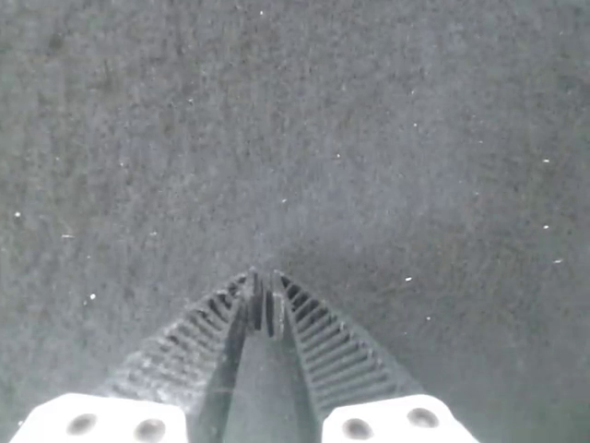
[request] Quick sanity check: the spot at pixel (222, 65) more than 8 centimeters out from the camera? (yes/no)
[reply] Yes.
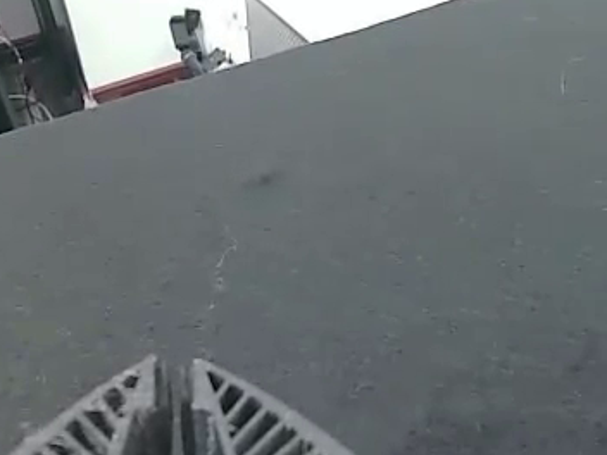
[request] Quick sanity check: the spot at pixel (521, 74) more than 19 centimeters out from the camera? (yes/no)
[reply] Yes.
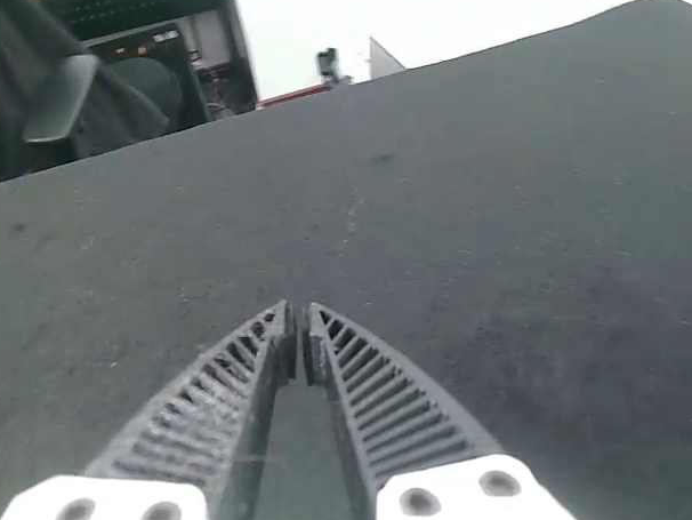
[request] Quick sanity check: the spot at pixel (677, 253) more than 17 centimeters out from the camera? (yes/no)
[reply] Yes.
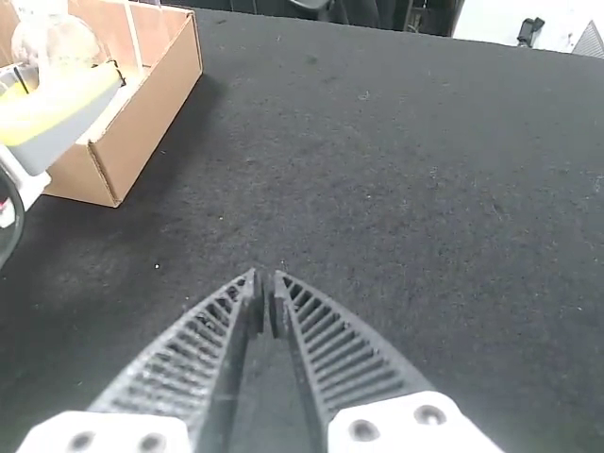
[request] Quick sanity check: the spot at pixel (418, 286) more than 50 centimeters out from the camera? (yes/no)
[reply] No.
